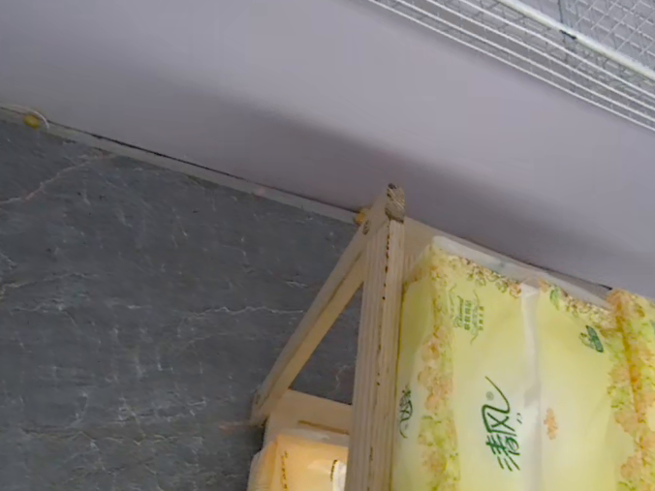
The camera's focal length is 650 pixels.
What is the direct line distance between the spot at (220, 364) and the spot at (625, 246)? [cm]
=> 42.7
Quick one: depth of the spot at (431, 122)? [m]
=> 0.540
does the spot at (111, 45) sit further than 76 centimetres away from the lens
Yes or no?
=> No.
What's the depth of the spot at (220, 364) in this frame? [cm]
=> 46.9
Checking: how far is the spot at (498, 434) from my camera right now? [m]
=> 0.217
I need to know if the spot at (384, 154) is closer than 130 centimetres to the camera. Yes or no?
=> Yes.
